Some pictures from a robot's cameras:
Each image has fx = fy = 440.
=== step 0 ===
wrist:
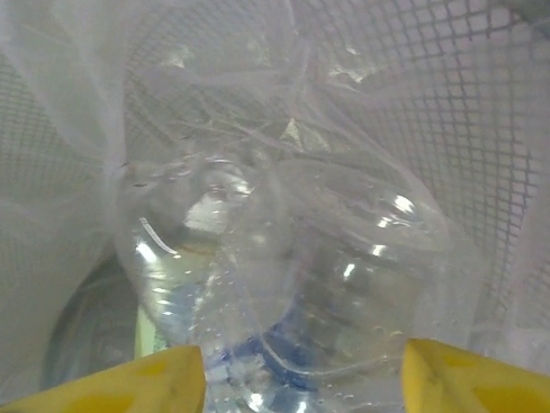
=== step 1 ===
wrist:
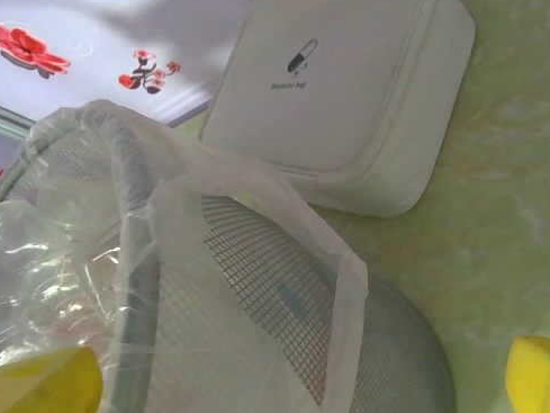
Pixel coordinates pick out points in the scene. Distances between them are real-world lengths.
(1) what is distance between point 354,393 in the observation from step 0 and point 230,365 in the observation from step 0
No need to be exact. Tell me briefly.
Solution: About 0.03 m apart.
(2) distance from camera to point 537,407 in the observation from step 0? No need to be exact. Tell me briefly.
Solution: Estimated at 0.07 m.
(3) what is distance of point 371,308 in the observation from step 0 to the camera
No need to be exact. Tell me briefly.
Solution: Looks like 0.12 m.
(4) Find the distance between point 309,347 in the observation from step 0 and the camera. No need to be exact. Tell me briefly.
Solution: Roughly 0.12 m from the viewpoint.
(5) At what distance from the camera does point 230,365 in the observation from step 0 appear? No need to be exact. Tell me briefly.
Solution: I'd say 0.12 m.
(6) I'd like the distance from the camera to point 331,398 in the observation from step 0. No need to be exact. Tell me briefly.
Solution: That's 0.11 m.
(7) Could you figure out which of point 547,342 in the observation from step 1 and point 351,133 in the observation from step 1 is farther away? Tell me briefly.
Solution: I'd go with point 351,133 in the observation from step 1.
